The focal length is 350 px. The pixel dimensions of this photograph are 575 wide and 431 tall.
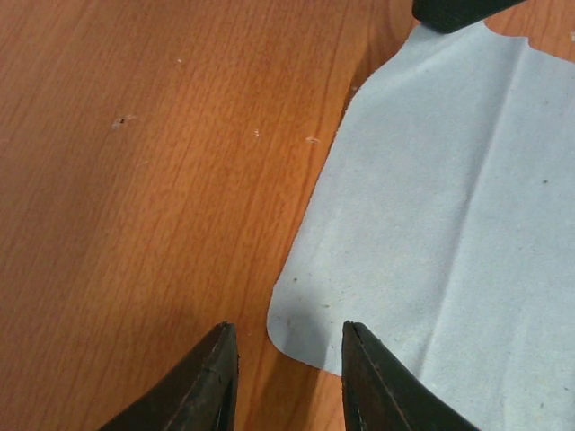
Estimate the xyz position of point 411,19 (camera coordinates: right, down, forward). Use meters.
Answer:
(0.048, -0.075, 0.132)

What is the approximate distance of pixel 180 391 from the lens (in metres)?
0.061

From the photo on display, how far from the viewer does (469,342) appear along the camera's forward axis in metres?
0.109

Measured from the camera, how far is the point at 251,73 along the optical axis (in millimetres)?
125

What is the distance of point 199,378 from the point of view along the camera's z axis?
67mm

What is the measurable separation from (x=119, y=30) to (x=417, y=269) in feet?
0.441

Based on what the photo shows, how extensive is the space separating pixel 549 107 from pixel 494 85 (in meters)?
0.021

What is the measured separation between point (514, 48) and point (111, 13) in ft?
0.496

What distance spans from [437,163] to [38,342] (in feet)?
0.459

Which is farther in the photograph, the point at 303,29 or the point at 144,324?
the point at 303,29

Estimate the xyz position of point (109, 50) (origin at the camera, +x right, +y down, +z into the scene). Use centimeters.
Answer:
(-6.3, -6.0, 12.5)

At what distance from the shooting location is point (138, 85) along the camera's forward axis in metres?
0.123

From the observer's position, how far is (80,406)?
10.2 cm

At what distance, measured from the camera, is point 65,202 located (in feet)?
0.373

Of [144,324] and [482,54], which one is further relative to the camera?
[482,54]

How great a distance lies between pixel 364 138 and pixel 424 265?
47 millimetres

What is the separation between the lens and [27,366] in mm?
104

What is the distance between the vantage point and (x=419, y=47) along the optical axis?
13.0 centimetres

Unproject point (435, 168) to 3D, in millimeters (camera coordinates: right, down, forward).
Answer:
(52, -17, 121)

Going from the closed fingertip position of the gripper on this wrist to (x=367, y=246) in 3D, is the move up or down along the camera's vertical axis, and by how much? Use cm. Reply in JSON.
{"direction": "up", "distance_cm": 2.5}

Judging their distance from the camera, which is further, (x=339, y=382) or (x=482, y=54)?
(x=482, y=54)

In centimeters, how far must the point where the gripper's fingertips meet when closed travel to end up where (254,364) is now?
1.8

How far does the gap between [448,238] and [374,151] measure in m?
0.038

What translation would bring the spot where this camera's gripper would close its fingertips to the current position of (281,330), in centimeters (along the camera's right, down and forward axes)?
(-0.2, 0.0, 1.3)

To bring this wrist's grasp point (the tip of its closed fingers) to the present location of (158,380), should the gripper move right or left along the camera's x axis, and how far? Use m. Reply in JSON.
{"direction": "left", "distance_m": 0.039}
